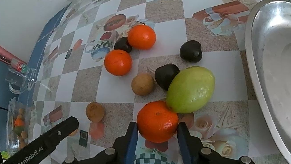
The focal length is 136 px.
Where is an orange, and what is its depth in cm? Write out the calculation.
Position in the image: (157, 121)
Edge pixels: (142, 107), (171, 137)
Span in pixels = sqrt((171 - 142)^2 + (137 - 107)^2) = 42 px
Physical span ≈ 3.7 cm
Distance from the camera = focal length * physical span / span in pixels = 136 * 3.7 / 42 = 12.0 cm
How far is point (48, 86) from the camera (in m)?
0.259
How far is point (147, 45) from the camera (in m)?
0.161
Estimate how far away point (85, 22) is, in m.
0.270
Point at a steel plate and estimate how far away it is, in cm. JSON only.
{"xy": [253, 62], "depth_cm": 9.8}
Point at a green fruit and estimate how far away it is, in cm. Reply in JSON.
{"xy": [190, 90], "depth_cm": 10.6}
